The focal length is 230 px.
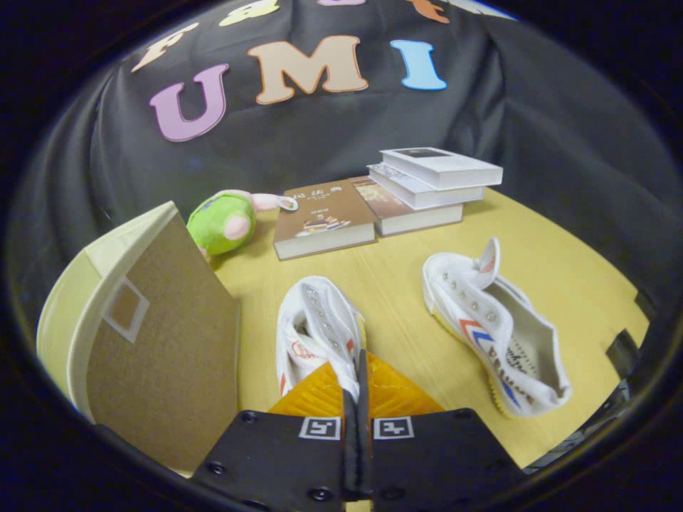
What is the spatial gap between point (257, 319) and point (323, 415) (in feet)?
0.746

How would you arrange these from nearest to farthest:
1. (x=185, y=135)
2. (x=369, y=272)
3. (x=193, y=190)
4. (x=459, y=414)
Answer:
(x=459, y=414)
(x=369, y=272)
(x=185, y=135)
(x=193, y=190)

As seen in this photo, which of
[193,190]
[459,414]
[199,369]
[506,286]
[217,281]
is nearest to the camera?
[459,414]

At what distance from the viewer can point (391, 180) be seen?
422 millimetres

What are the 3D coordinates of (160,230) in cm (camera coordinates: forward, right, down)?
(15.8, -16.0, -2.8)

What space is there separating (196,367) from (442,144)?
88.6cm

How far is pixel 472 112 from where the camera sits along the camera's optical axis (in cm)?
58.2

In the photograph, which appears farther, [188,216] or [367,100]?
[188,216]

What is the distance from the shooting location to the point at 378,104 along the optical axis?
0.575m

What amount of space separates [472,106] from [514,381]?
92.5 cm

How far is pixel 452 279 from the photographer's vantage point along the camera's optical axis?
0.215 metres

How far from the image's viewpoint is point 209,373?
156 mm

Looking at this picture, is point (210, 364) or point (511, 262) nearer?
point (210, 364)

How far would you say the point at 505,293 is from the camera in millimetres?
175

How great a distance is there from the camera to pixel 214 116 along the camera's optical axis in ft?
1.671

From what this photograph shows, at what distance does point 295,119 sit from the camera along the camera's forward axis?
579mm

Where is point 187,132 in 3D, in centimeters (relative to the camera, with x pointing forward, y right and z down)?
(51.2, -49.8, -45.3)

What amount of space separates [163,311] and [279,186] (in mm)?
654

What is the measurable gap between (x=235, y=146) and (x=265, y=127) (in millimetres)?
112

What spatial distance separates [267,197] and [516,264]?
0.468 m

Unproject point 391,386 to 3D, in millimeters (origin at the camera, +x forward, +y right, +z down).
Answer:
(95, 23, 73)

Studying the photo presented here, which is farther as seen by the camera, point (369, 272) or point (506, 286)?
point (369, 272)

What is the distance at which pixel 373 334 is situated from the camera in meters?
0.238
